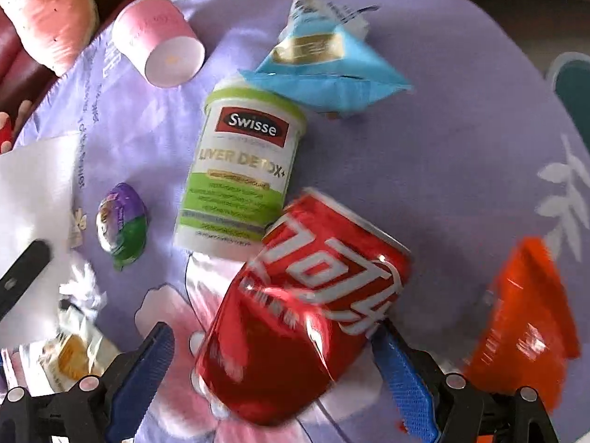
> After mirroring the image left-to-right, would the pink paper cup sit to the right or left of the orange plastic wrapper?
Right
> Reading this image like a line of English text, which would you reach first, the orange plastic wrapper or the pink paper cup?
The pink paper cup
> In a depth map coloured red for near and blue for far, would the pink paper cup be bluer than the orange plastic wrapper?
Yes
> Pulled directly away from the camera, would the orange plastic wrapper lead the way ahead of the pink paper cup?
No
